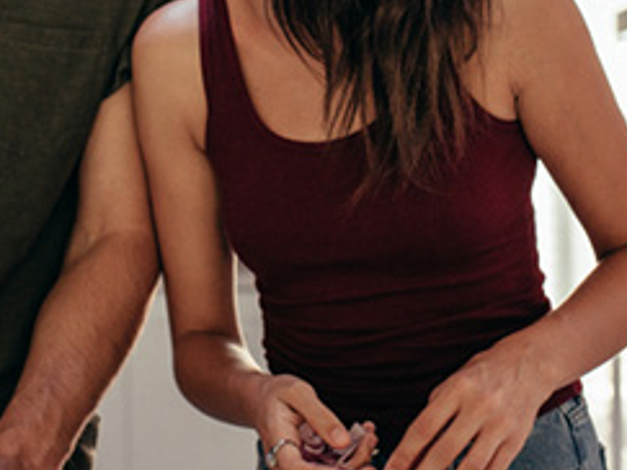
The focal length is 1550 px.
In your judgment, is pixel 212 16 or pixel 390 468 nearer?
pixel 390 468

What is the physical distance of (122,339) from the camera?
4.85 feet

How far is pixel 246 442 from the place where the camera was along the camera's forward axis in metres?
3.87

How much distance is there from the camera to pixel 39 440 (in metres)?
1.37

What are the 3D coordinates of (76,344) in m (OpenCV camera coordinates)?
(-0.22, 0.10, 1.44)

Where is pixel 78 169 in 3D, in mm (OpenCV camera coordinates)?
(-234, -66, 1543)

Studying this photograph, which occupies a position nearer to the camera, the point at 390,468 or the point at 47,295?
the point at 390,468

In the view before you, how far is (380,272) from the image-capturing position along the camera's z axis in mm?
1405

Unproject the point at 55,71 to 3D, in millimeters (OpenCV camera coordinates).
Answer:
(-248, -158, 1482)

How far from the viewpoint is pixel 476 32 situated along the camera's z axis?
4.51 ft

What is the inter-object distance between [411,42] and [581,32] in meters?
0.15

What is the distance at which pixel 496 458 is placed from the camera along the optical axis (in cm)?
115

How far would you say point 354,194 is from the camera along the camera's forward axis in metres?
1.38

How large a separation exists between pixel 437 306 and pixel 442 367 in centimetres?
6

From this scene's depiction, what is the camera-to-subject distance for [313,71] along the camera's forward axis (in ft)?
4.71

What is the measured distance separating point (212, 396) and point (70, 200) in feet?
0.99

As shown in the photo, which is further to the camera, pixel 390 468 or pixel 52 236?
pixel 52 236

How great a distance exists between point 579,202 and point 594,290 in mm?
120

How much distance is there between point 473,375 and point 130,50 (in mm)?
539

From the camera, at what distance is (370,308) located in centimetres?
141

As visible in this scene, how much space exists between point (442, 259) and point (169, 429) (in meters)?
2.57
